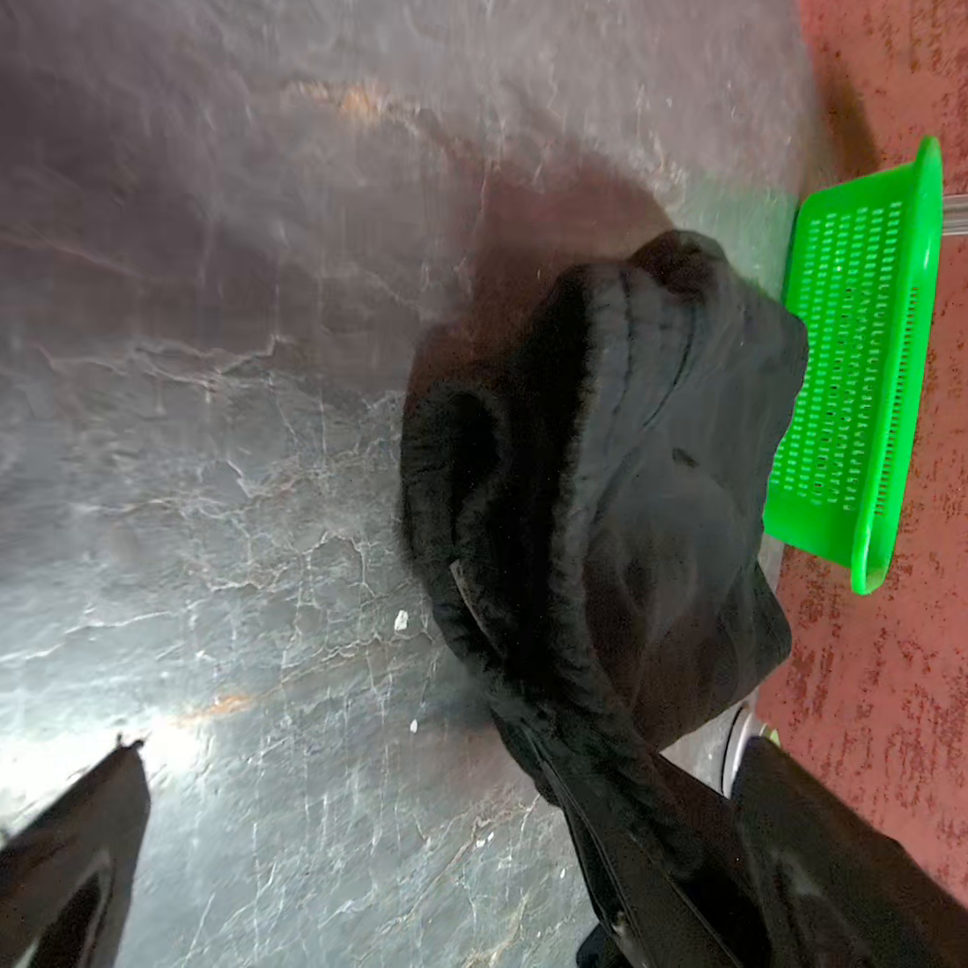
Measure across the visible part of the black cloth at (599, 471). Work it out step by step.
True span ≈ 15.0 cm
Edge pixels: (582, 795), (611, 263)
Span in pixels = √((611 − 582)² + (795 − 263)²) = 533 px
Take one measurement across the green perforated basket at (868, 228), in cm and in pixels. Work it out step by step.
True span ≈ 31.3 cm
Edge pixels: (833, 560), (871, 175)
Span in pixels = √((871 − 833)² + (560 − 175)²) = 387 px
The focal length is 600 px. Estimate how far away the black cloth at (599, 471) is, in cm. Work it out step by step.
Distance from the camera = focal length × true span / span in pixels = 600 × 15.0 / 533 = 16.9 cm
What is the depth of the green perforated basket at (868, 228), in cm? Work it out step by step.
Distance from the camera = focal length × true span / span in pixels = 600 × 31.3 / 387 = 48.5 cm
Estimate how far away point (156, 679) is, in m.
0.152
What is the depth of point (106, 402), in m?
0.135
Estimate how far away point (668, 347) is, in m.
0.179
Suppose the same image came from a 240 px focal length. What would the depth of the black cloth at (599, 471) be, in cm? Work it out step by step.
Distance from the camera = focal length × true span / span in pixels = 240 × 15.0 / 533 = 6.8 cm
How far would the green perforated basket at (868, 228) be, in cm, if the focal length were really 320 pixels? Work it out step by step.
Distance from the camera = focal length × true span / span in pixels = 320 × 31.3 / 387 = 25.9 cm
